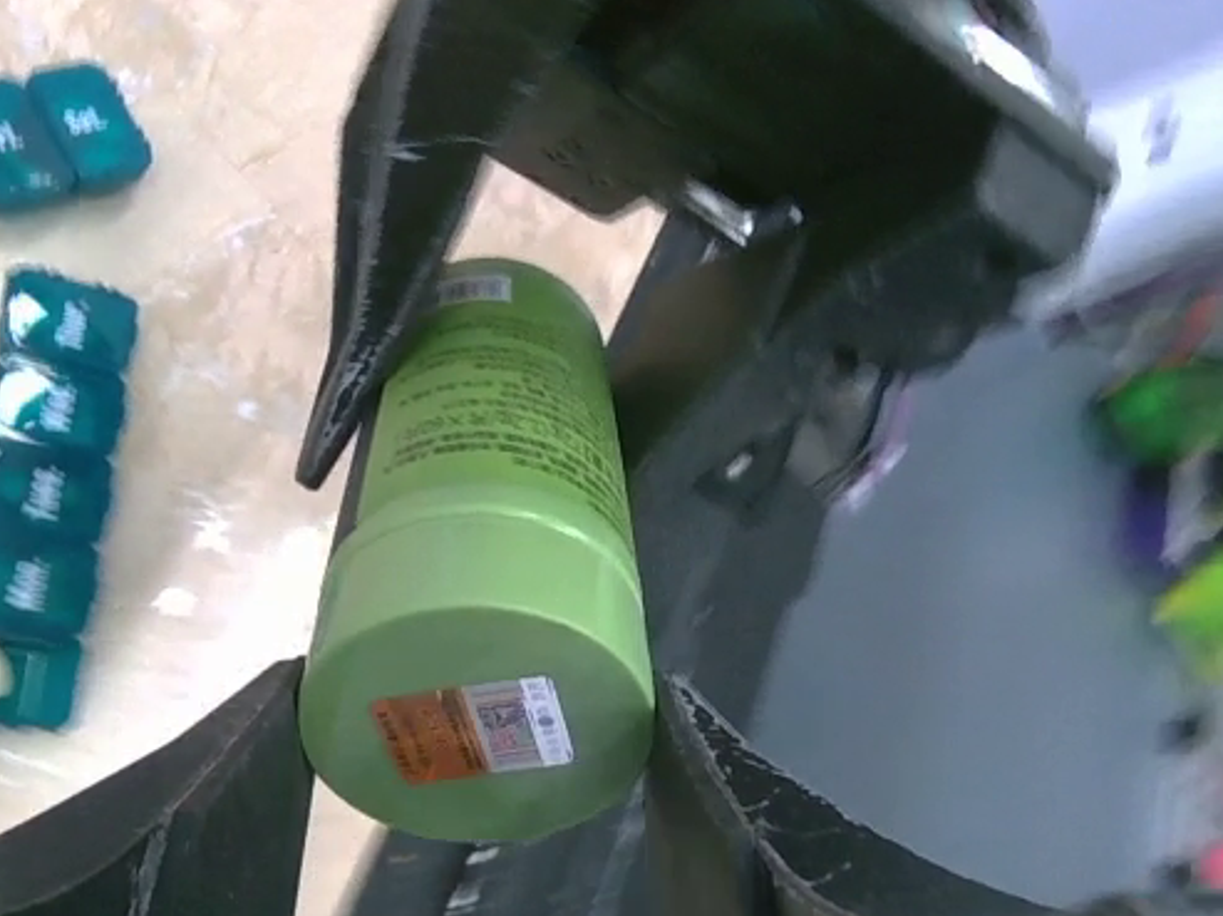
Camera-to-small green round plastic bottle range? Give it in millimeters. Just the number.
122
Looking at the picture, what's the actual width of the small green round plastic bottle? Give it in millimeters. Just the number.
41
